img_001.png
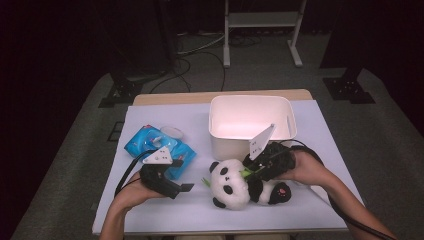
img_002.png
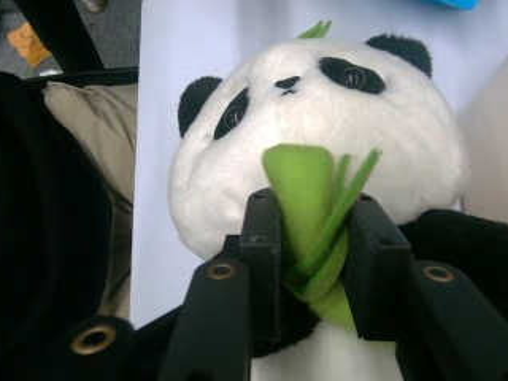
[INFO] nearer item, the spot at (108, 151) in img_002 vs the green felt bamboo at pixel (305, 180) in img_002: green felt bamboo at pixel (305, 180) in img_002
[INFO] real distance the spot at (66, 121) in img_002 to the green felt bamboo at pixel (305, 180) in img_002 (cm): 33
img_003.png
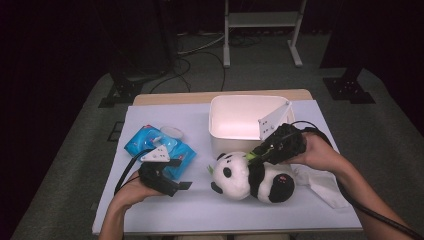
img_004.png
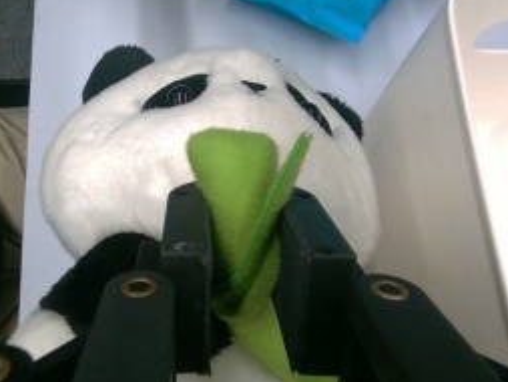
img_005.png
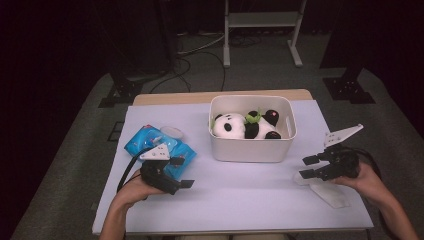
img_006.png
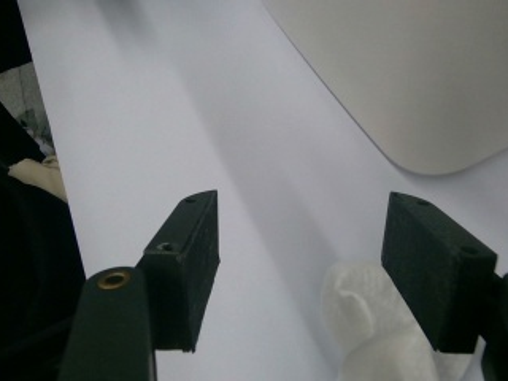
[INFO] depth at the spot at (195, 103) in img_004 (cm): 13
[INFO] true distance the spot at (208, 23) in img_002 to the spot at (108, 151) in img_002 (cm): 16
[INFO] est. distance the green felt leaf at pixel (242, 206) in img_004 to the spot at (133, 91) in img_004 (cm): 8
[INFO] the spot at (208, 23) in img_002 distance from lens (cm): 27
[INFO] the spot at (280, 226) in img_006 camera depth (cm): 21
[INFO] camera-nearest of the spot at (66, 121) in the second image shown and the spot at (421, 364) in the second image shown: spot at (421, 364) in the second image shown
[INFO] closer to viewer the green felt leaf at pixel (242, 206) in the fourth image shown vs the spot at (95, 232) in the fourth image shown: green felt leaf at pixel (242, 206) in the fourth image shown
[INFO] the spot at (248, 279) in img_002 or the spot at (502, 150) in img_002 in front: spot at (248, 279) in img_002
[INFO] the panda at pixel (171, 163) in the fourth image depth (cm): 12
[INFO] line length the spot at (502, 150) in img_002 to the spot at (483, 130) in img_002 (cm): 2
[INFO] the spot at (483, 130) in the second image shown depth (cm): 18
